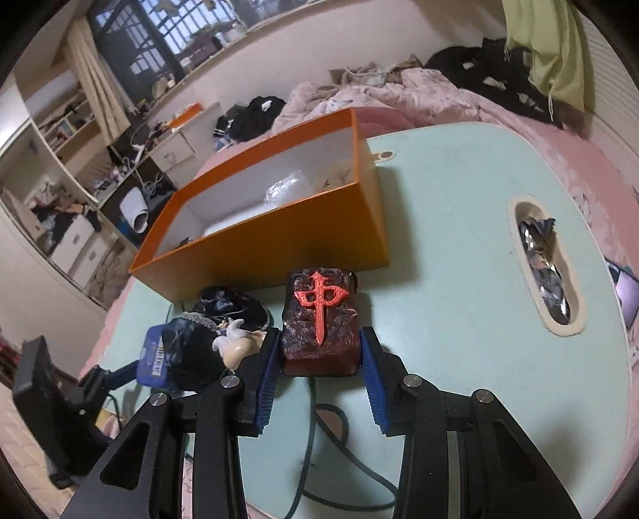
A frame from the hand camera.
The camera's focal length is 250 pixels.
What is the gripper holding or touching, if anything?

It is holding a dark red-brown block with a red emblem on it.

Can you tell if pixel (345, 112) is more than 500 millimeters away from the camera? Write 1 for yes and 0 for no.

0

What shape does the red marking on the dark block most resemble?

Cross

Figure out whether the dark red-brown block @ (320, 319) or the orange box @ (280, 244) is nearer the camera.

The dark red-brown block, by the look of it.

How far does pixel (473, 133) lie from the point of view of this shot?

That's 206 millimeters.

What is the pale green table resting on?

The table is resting on a bed with pink bedding.

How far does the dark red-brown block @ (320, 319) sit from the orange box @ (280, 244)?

About 58 millimeters.

